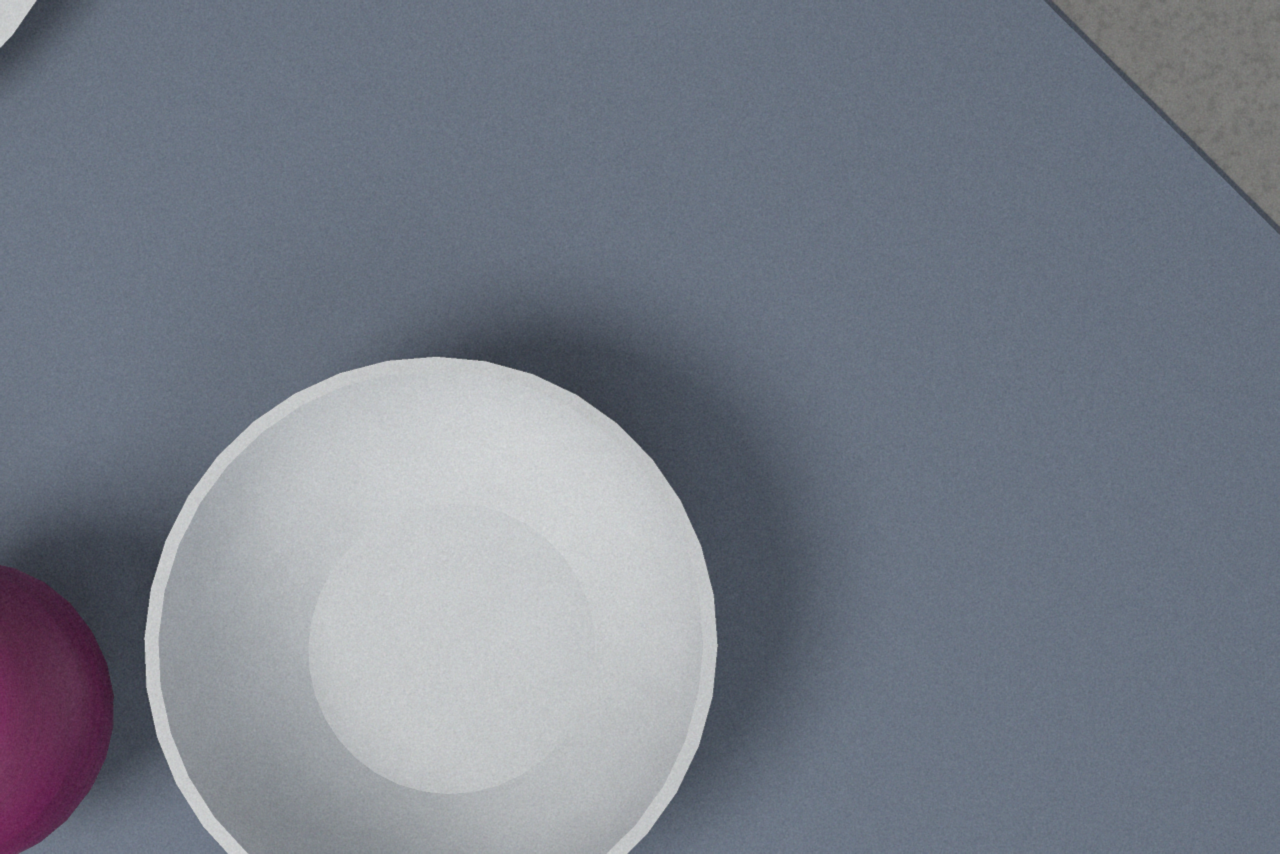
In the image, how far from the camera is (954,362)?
0.524 m

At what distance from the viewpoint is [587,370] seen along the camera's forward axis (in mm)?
529

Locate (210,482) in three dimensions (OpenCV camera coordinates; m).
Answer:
(-0.093, 0.012, 0.494)

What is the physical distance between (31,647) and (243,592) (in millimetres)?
54

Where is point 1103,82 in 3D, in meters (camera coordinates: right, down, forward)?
(0.108, -0.080, 0.530)

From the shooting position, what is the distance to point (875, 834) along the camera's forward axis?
0.511 meters

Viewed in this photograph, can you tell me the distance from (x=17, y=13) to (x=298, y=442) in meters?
0.123

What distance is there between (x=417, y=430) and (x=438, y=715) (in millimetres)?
65

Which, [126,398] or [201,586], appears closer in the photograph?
[201,586]

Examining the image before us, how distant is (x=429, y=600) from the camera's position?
521 millimetres

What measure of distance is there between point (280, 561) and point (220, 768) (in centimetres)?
4.9

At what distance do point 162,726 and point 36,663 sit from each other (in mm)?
31

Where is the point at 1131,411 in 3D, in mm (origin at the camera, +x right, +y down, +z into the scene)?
(112, -4, 520)

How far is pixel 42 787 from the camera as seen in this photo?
1.559 feet

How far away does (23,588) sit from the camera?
0.486 meters

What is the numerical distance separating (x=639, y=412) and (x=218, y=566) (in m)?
0.102

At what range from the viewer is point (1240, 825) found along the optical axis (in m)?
0.506

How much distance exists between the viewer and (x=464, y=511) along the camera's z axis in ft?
1.715

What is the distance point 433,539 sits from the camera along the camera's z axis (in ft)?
1.714
